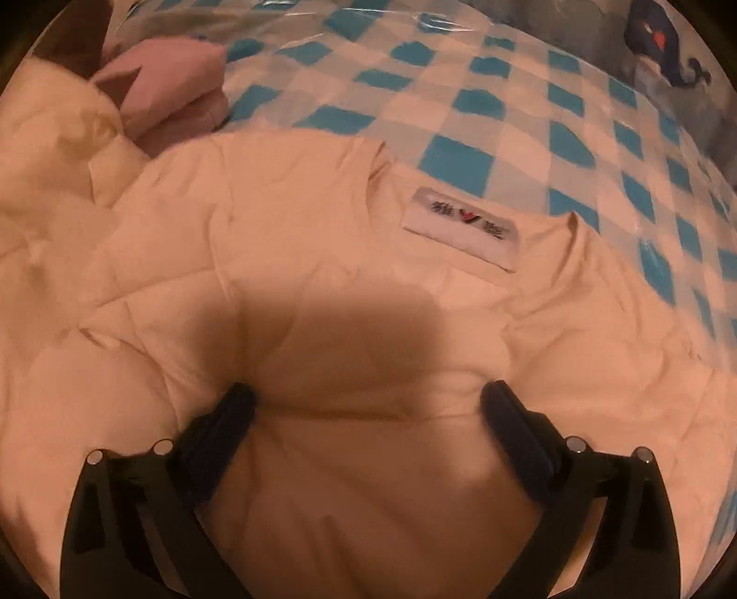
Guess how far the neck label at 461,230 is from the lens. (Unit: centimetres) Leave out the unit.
16
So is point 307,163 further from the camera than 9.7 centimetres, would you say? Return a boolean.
true
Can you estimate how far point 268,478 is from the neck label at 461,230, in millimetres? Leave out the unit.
165
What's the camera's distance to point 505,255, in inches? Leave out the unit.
6
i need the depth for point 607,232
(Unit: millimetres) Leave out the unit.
188
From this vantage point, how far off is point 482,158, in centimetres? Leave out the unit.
22
